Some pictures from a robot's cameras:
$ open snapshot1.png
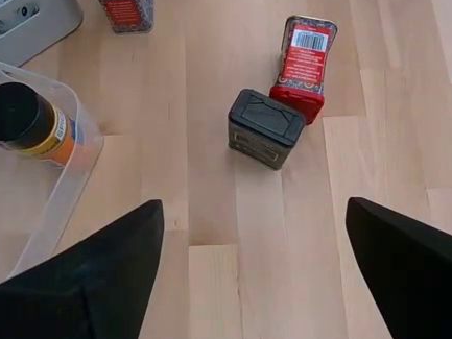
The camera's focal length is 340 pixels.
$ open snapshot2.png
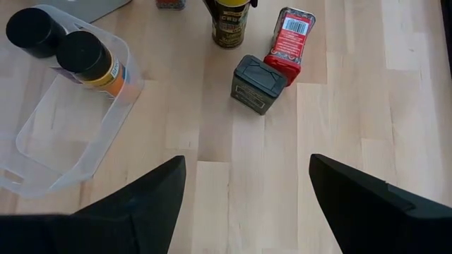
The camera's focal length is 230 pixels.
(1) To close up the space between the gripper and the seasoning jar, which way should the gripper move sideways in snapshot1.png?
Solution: Left.
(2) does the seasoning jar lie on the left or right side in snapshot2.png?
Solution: Left.
